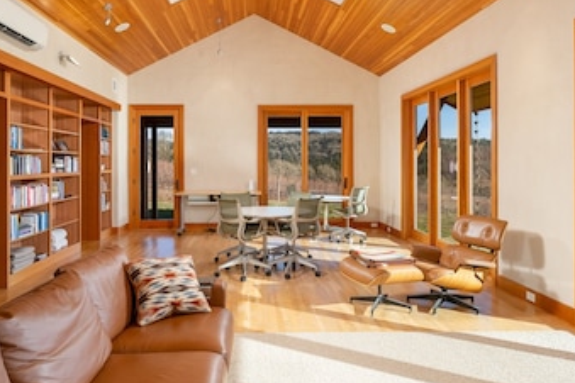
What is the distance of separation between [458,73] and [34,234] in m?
5.57

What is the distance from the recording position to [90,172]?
7182 millimetres

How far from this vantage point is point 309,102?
8.76 m

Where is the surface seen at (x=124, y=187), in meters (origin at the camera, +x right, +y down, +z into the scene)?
(-3.12, -0.11, 8.44)

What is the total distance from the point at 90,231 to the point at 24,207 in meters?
2.37

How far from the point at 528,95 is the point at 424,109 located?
282 centimetres

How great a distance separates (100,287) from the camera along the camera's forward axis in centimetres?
231

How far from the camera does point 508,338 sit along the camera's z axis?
3544 mm

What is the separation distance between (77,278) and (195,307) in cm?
77

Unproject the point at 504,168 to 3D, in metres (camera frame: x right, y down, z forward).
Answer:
(2.21, -0.26, 4.79)

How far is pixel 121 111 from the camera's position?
8.19 metres

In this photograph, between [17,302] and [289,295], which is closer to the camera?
[17,302]

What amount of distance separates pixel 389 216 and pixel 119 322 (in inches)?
266

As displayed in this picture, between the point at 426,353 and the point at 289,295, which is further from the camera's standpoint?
the point at 289,295

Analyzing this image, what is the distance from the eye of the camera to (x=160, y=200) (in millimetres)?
8810

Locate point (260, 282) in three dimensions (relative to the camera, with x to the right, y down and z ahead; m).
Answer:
(-0.32, 0.97, 5.03)

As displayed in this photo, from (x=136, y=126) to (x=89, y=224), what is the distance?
2.20 m

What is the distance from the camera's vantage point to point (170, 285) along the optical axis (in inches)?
105

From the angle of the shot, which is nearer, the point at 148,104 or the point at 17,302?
the point at 17,302

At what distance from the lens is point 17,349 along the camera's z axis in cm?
154

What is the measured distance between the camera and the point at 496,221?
429 centimetres

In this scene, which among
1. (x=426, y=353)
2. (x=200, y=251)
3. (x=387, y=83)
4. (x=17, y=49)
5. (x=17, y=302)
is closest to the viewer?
(x=17, y=302)

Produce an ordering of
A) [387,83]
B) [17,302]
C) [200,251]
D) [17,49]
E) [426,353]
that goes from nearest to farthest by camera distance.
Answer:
1. [17,302]
2. [426,353]
3. [17,49]
4. [200,251]
5. [387,83]
